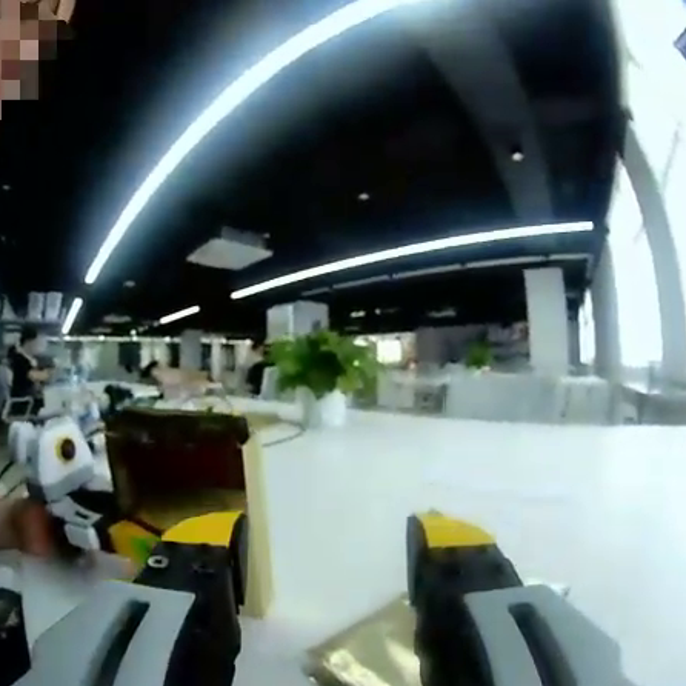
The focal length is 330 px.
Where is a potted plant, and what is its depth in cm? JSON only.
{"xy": [322, 365], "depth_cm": 96.5}
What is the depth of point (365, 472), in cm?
58.7
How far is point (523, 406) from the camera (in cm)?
100.2
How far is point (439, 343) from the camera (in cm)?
545.5
